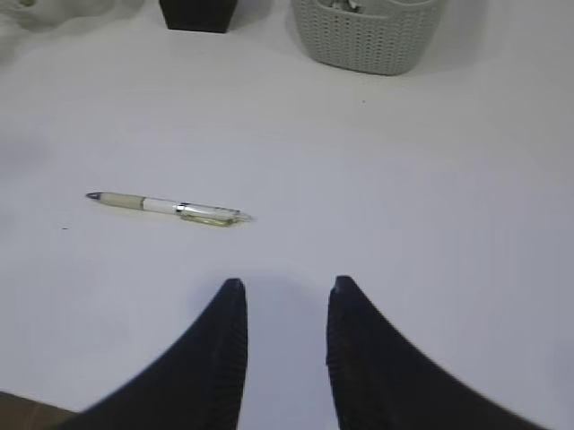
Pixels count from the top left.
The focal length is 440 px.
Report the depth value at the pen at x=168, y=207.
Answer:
38.0 centimetres
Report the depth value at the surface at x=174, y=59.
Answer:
49.4 centimetres
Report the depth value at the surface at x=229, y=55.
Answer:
49.2 centimetres
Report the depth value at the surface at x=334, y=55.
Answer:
45.1 centimetres
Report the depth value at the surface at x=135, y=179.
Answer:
40.6 centimetres
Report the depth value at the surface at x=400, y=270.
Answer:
34.2 centimetres
